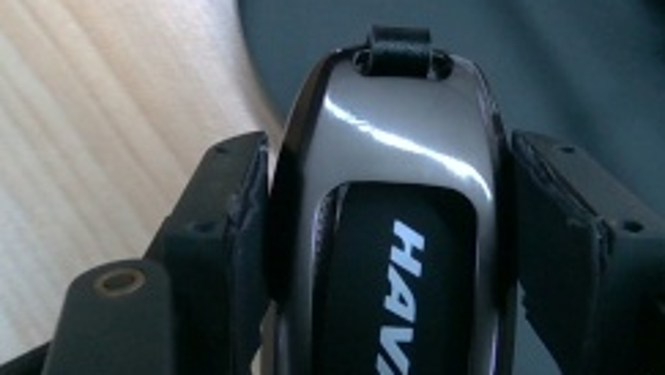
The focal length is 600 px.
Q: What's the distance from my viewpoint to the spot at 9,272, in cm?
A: 20.1
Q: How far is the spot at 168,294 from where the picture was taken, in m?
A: 0.065
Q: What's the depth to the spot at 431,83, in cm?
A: 8.8
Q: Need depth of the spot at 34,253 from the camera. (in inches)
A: 7.9
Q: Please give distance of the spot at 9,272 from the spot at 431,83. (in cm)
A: 17.2
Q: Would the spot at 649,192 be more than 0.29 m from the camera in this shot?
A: no
